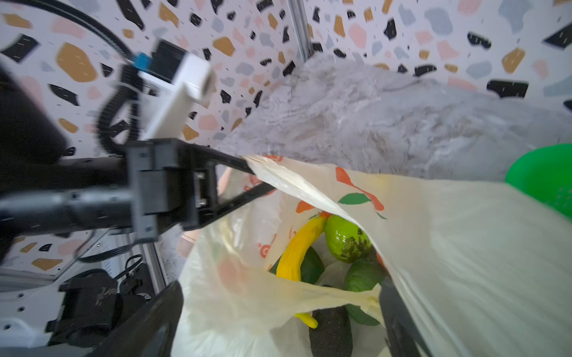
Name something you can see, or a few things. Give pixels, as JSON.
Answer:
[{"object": "dark green fruit", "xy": [362, 275]}, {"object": "glossy green fruit", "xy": [346, 241]}, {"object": "blackish avocado-like fruit", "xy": [331, 334]}, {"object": "long yellow fruit", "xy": [304, 238]}]

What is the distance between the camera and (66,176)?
0.14 m

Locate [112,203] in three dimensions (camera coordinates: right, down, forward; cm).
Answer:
(-12.6, 1.9, 14.9)

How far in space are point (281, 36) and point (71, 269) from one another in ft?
2.92

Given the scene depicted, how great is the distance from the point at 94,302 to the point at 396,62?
764 millimetres

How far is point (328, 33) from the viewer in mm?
600

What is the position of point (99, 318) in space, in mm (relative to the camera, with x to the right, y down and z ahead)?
(-278, 202, 305)

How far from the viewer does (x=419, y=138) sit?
392 mm

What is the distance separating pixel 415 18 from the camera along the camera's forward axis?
0.41 meters

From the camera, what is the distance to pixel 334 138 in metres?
0.47

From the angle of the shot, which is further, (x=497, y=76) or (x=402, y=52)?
(x=402, y=52)

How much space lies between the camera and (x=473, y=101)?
39.2cm

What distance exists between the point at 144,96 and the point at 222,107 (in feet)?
1.62

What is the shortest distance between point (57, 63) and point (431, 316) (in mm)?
698

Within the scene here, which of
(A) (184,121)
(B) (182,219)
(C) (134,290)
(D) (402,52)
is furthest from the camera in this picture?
(D) (402,52)

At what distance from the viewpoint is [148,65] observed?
0.521ft

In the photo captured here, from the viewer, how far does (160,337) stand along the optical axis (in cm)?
7.9

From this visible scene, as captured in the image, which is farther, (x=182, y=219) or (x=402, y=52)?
(x=402, y=52)
